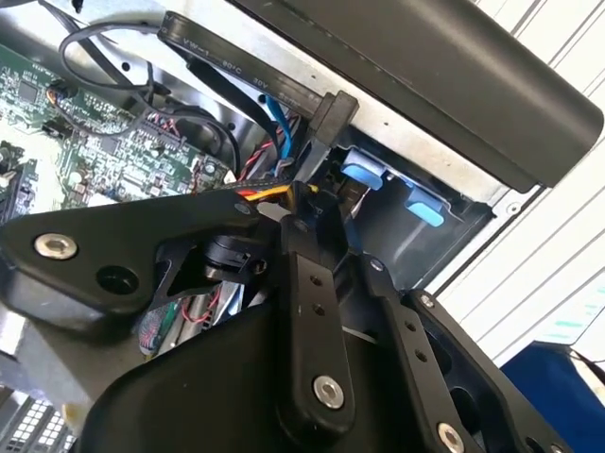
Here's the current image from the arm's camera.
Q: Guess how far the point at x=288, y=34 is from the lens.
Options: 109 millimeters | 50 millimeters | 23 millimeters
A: 109 millimeters
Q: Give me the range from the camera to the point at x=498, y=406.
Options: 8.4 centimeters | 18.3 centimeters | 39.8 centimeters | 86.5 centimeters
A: 8.4 centimeters
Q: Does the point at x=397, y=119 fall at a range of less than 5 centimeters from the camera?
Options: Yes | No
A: No
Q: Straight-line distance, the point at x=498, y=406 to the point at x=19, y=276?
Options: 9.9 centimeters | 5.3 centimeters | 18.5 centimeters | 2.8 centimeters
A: 9.9 centimeters
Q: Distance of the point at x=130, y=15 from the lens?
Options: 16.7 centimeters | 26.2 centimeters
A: 16.7 centimeters
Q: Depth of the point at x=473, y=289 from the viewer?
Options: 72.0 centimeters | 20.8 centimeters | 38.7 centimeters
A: 38.7 centimeters
